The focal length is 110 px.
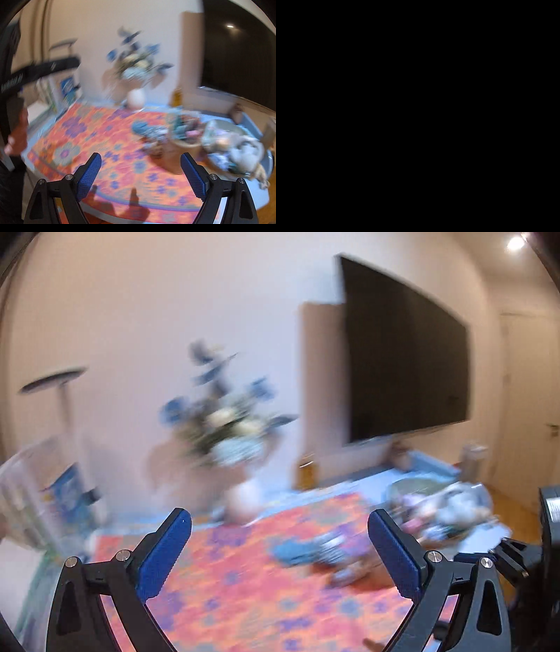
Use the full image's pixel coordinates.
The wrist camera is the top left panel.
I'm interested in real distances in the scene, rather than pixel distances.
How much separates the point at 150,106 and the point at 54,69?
1.825ft

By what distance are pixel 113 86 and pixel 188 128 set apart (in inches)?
21.27

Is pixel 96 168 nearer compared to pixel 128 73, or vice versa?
pixel 96 168

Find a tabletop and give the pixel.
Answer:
[261, 197]

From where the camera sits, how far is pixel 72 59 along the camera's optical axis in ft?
0.375

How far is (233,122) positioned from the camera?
1.541 feet

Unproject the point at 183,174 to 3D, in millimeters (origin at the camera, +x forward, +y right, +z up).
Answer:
(256, 128, -175)

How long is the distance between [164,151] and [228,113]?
585mm

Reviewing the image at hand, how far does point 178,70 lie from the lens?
52.6 cm

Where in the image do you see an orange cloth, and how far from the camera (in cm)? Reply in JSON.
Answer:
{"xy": [110, 140], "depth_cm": 39.6}

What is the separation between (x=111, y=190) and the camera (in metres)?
0.229

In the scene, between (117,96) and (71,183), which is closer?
(71,183)

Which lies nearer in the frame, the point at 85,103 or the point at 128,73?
the point at 128,73

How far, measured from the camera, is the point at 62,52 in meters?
0.591

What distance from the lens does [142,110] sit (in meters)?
0.572

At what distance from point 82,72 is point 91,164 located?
2.419 feet

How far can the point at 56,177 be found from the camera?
235 mm

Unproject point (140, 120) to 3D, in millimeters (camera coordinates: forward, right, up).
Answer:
(502, 11, -37)

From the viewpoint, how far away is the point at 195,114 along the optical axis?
1.692ft
